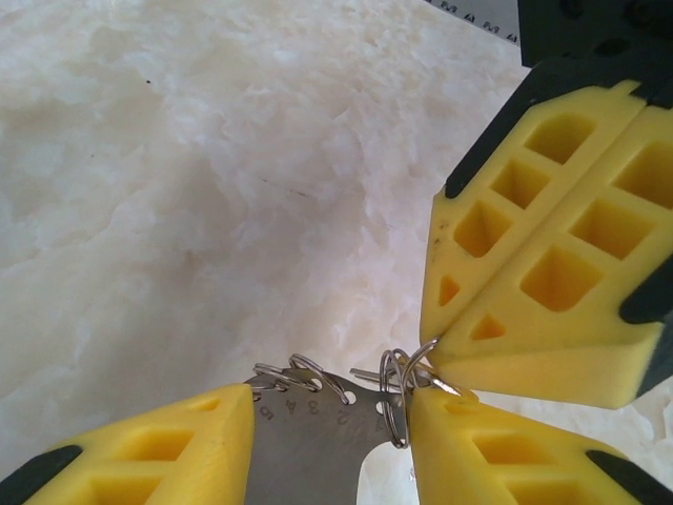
Input: Check which of point (x=490, y=387) and point (x=387, y=128) is farther from the camera. Answer in a sentence.
Output: I'd go with point (x=387, y=128).
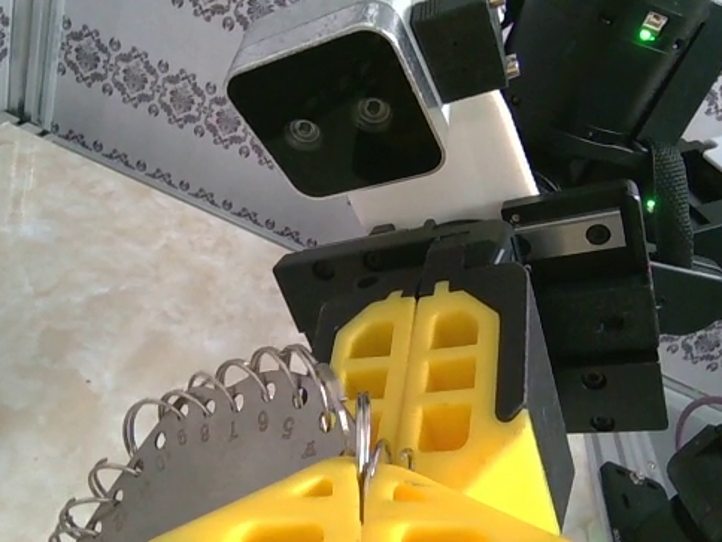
Input: Check which of point (x=603, y=536) and point (x=316, y=206) is farther from the camera. Answer in a sentence.
Output: I'd go with point (x=316, y=206).
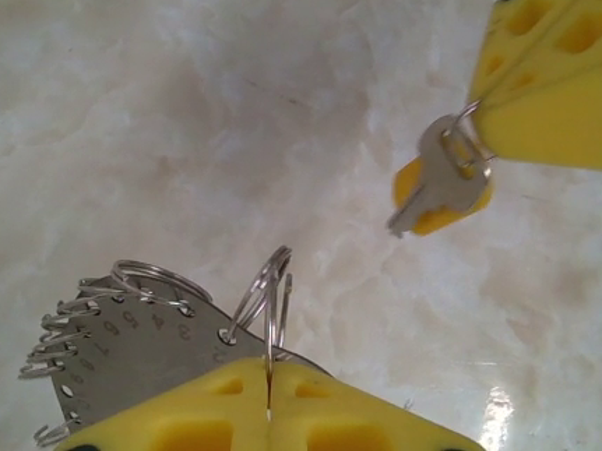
Input: Check which of point (x=129, y=300) and point (x=190, y=175) is farther from the camera. Answer in a sentence.
Output: I'd go with point (x=190, y=175).
